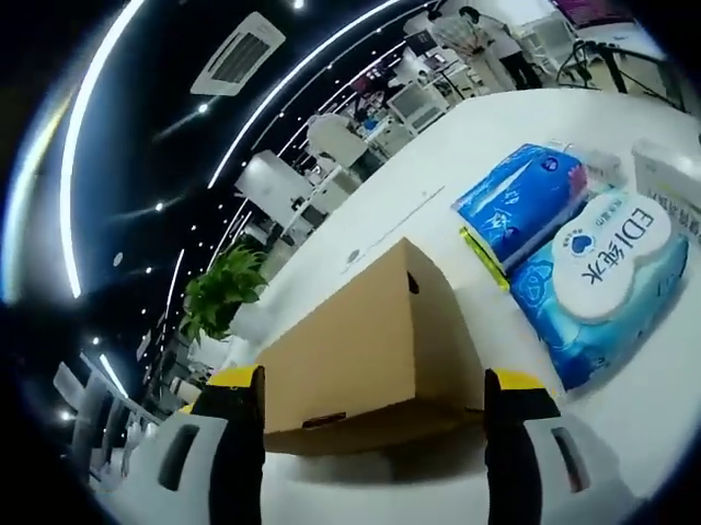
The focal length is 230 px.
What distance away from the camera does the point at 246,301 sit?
2.110ft

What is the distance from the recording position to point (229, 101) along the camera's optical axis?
2.208 m

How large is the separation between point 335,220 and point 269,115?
4.617m

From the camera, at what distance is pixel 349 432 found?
0.348 ft

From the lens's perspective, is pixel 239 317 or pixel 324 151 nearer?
pixel 239 317

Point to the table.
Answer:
(657, 405)

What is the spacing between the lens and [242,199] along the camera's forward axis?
5048 mm

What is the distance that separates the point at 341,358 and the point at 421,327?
5.1 centimetres

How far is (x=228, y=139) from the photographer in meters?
3.031

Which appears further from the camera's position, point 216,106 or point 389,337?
point 216,106

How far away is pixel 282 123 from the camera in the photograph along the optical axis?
459.7 centimetres

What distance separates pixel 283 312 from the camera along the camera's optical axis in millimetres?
693

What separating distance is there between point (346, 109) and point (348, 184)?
11.280 ft

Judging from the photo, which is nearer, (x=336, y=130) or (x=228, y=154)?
(x=336, y=130)

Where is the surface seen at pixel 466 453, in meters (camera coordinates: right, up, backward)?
(0.075, -0.144, -0.122)

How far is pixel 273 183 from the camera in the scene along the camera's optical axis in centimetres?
496.6

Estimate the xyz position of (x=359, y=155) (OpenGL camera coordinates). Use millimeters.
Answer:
(-102, 1289, -2450)

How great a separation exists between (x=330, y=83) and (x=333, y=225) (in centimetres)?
603.8

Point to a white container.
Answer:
(674, 175)
